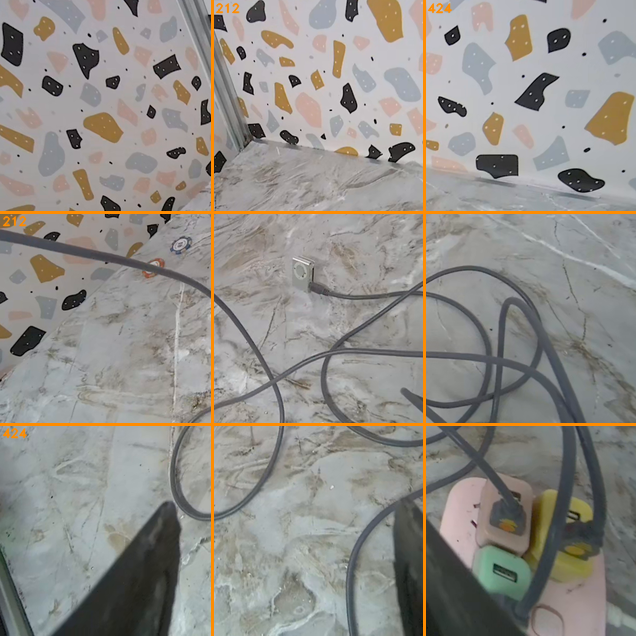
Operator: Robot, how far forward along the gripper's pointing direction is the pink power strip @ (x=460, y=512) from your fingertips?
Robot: About 4.7 inches.
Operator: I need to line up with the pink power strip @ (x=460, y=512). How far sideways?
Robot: Right: 5.1 inches.
